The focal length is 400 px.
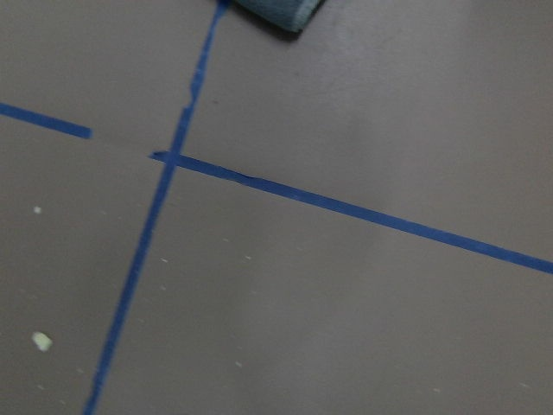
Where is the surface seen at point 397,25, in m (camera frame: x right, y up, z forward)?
(0.107, 0.161, 0.355)

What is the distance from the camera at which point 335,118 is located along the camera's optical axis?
1.147 ft

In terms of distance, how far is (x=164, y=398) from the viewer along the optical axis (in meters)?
0.337

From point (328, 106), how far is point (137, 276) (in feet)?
0.722

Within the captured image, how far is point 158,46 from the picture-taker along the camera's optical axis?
1.139ft

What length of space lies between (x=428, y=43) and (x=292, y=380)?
318 millimetres

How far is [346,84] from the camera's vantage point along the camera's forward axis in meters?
0.351

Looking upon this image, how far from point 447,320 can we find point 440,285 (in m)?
0.030

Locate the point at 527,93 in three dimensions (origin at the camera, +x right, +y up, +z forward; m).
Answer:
(0.223, 0.101, 0.356)

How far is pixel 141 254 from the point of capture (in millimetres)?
341

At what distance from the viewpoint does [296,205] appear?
1.135ft

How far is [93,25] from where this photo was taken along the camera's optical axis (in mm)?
346

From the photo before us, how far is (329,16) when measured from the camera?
35.3cm

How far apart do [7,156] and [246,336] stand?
10.08 inches

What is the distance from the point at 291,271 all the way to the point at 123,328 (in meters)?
0.151

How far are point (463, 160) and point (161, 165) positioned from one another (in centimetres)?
26.4

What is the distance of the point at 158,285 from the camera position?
0.340 meters

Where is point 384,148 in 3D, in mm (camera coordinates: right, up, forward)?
(94, 51, 350)
